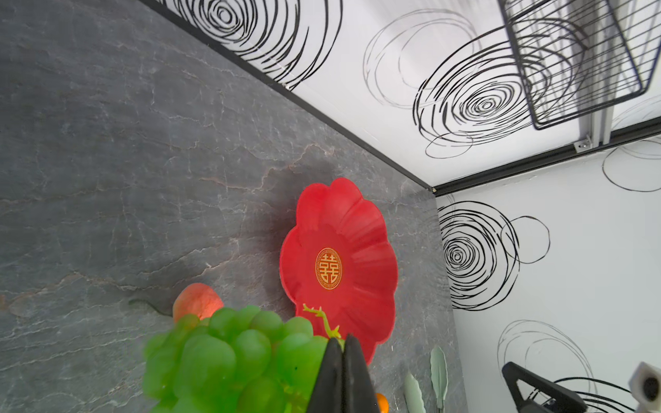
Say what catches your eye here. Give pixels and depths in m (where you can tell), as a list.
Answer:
- fruit bowl (337, 212): 0.437 m
- green grapes (232, 358)

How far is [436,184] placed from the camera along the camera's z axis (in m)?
0.863

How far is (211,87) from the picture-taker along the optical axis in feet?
1.126

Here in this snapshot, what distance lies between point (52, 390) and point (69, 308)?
0.167ft

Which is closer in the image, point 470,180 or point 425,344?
point 425,344

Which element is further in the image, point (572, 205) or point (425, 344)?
point (572, 205)

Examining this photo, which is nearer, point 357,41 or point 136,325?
point 136,325

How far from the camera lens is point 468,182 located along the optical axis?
815 mm

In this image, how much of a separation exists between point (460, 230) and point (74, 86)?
89.1 cm

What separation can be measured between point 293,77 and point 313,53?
0.059 meters

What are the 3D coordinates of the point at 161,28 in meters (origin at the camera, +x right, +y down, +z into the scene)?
(-0.198, -0.196, 0.312)

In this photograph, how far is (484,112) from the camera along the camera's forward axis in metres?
0.549

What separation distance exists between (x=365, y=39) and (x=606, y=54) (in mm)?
390

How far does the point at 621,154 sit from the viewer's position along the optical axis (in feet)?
1.951

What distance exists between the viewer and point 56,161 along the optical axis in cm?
22.6

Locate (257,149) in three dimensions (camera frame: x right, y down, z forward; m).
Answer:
(-0.102, -0.076, 0.373)

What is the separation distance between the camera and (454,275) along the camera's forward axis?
81.3 cm

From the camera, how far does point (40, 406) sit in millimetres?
195
